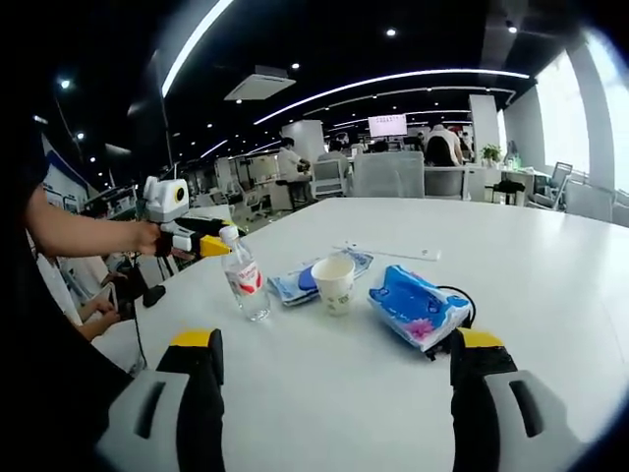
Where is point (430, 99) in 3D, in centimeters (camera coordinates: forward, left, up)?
(435.6, -282.8, 395.5)

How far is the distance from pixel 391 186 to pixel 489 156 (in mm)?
2547

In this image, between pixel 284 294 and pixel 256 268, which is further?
pixel 284 294

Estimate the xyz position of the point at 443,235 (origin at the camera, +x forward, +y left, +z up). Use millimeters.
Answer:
(580, -353, 13)

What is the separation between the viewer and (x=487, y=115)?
328.5 centimetres

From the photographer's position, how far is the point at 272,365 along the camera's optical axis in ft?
0.862

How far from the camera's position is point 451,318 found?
0.219 metres

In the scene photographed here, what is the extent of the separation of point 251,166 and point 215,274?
18.734 ft

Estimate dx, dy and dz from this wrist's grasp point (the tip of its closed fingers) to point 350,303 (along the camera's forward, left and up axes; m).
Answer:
(0.222, -0.023, -0.056)

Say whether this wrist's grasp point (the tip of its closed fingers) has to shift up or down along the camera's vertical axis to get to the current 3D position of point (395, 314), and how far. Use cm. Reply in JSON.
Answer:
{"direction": "down", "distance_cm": 5.2}

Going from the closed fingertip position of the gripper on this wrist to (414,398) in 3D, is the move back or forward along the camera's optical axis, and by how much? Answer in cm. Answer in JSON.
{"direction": "forward", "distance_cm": 5.3}

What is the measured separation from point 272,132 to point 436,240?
6255mm

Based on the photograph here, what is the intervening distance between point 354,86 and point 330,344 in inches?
189.15

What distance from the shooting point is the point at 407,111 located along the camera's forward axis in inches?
193.61

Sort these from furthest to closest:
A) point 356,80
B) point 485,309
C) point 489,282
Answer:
point 356,80 → point 489,282 → point 485,309

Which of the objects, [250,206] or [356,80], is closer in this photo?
[356,80]

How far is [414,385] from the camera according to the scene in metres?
0.198

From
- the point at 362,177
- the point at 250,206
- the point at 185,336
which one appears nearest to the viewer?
the point at 185,336

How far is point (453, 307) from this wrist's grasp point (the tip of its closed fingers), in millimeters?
176

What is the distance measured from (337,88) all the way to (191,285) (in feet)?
15.011

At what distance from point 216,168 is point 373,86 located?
4.792m

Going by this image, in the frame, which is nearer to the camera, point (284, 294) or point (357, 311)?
point (357, 311)

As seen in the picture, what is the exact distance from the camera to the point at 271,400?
0.204 metres

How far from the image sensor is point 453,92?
364.9cm

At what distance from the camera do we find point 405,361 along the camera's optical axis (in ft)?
0.782

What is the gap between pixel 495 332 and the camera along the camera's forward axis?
0.737ft

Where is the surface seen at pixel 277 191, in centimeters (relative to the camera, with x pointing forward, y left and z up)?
(453.2, 121.4, 110.5)
